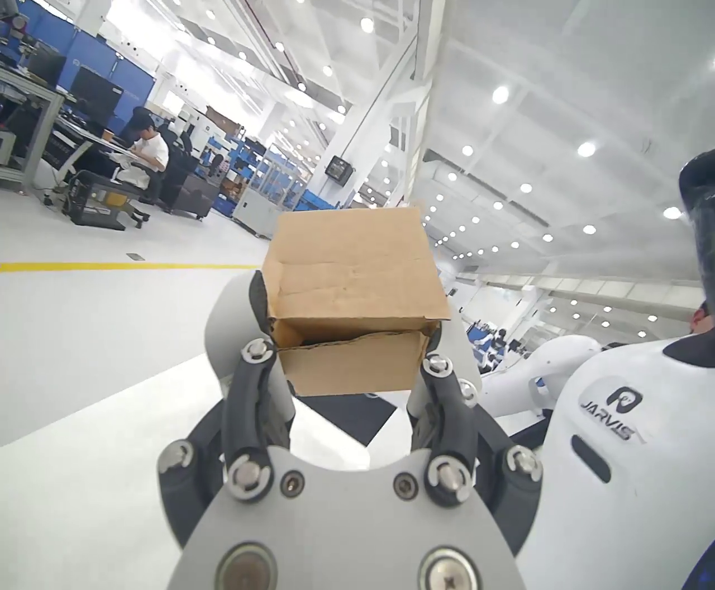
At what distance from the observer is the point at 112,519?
0.356 metres

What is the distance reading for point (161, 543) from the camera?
1.205ft

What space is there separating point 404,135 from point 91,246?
773.2 centimetres

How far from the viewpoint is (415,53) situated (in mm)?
5658

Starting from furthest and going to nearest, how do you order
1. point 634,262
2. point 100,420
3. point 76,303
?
point 634,262 → point 76,303 → point 100,420

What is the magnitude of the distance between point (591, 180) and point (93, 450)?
8658mm

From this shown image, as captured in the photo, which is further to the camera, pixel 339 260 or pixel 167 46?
pixel 167 46

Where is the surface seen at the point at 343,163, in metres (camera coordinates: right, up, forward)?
(-0.145, 3.526, 6.888)

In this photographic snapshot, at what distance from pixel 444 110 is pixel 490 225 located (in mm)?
3987

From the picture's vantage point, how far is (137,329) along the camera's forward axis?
5.397 ft

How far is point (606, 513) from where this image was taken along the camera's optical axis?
234 millimetres

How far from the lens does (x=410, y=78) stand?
6.170 metres

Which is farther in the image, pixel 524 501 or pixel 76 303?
pixel 76 303

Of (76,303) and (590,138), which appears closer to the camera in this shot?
(76,303)

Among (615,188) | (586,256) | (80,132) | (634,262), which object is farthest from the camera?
(586,256)

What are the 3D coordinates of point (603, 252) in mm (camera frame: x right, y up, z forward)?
(7104, 1309, 7072)

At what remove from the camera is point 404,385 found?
0.441 ft

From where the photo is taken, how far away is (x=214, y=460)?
0.077 meters

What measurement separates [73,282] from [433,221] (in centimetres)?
932.8

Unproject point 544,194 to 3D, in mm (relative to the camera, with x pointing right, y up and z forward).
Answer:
(5348, 2848, 7044)

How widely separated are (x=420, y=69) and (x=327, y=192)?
3.489m

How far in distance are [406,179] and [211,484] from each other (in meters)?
9.345

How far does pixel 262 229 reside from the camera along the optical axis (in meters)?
6.338
